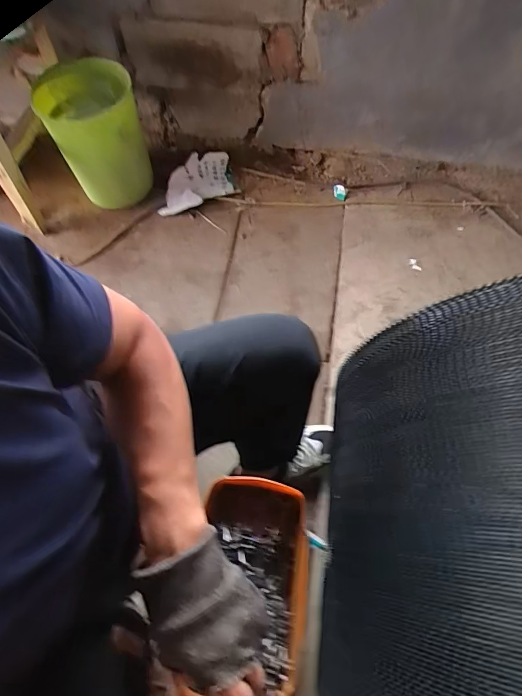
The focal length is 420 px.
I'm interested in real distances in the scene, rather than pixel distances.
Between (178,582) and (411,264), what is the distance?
0.995 meters

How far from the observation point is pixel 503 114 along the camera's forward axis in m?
1.181

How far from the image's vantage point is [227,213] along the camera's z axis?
1219 mm

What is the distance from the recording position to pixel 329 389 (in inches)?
39.09

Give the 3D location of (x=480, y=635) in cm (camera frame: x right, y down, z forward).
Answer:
(26.3, 34.5, 50.5)

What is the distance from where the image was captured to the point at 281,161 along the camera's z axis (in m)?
1.334

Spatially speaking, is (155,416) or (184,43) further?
(184,43)

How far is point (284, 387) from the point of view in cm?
56.1

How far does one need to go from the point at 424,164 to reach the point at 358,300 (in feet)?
1.672

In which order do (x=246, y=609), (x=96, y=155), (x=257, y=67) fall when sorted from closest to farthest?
(x=246, y=609) < (x=96, y=155) < (x=257, y=67)

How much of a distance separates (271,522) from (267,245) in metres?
0.843

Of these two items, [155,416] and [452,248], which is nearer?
[155,416]

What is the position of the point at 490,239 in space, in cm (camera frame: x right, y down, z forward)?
(65.3, -30.7, 119.6)

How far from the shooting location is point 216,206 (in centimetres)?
122.7

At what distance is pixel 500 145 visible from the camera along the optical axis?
122.1 centimetres

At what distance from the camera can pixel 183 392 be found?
0.440m

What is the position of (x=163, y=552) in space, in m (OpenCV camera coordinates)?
(-0.085, 0.178, 0.368)

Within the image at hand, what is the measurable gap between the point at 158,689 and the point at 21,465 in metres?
0.623

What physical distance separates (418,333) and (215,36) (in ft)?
3.398

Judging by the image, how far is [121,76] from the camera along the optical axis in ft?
3.343

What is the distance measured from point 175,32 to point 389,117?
0.603 meters

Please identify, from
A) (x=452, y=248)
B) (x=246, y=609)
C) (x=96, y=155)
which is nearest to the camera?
(x=246, y=609)

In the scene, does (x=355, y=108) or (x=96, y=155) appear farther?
(x=355, y=108)
